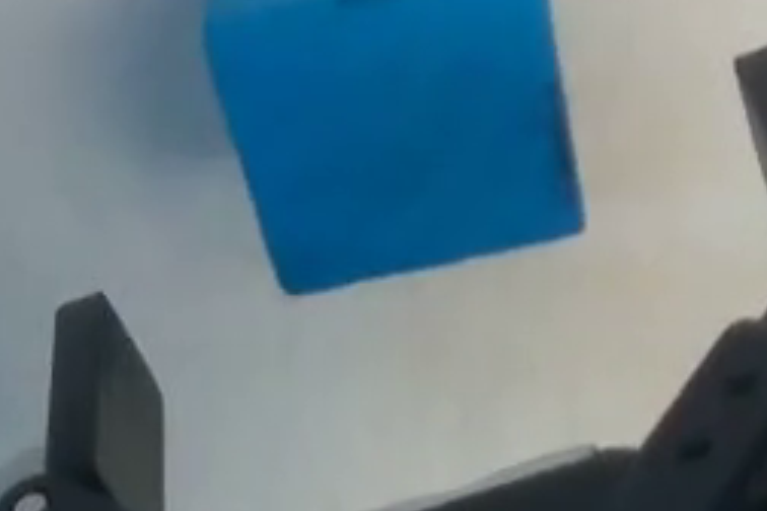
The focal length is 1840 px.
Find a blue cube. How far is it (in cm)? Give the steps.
Pixel: (378, 16)
Edge pixels: (219, 92), (549, 22)
Size in pixels = √((549 − 219)² + (92 − 22)²) = 337 px
Real size ≈ 4.8 cm
Depth = focal length × real size / size in pixels = 1840 × 4.8 / 337 = 26.2 cm
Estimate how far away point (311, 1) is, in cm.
26.3
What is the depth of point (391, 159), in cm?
27.7
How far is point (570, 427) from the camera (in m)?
0.373
